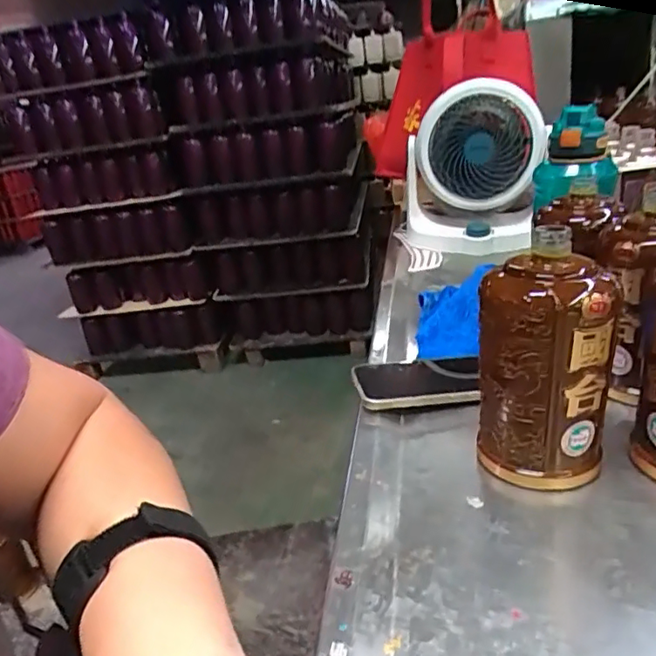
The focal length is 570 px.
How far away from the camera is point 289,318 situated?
7.035 ft

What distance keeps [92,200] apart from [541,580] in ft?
6.47

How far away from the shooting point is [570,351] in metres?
0.37

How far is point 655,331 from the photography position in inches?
15.21

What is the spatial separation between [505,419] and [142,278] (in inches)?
73.61

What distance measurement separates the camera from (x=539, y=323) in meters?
0.37

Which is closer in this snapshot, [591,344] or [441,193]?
[591,344]

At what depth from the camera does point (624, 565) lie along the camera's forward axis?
34.4 centimetres

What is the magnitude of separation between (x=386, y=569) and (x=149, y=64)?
5.887 ft

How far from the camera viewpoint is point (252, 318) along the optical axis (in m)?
2.13

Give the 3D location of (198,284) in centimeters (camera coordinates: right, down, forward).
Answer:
(-46.9, -15.6, 207.4)

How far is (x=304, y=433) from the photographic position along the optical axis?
1.76 m

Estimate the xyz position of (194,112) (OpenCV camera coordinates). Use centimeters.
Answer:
(-42.2, -67.7, 180.3)

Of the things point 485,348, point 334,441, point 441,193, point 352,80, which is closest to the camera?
point 485,348

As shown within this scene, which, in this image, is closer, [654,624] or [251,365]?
[654,624]

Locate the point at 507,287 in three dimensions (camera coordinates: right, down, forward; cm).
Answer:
(12.3, -2.8, 39.3)

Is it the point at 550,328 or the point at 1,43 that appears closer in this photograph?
the point at 550,328

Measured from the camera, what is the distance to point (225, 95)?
5.844ft

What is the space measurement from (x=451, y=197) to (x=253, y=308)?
124.8 centimetres

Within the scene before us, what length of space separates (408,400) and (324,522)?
744 mm

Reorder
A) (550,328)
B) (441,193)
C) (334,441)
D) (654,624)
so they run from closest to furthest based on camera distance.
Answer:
(654,624), (550,328), (441,193), (334,441)

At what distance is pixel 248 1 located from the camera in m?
1.63
